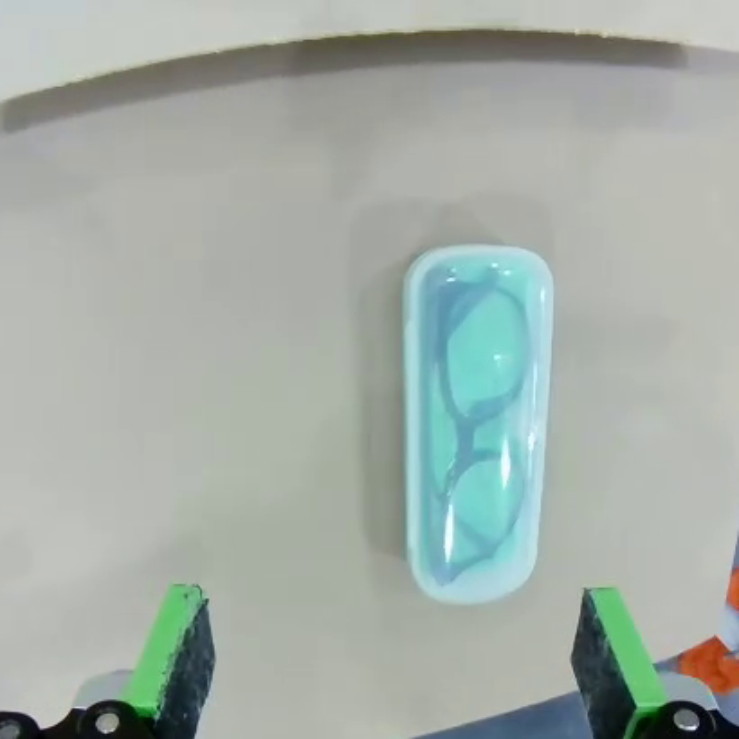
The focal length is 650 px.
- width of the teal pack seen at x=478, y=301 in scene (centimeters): 6.5
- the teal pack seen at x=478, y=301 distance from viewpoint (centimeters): 26.1
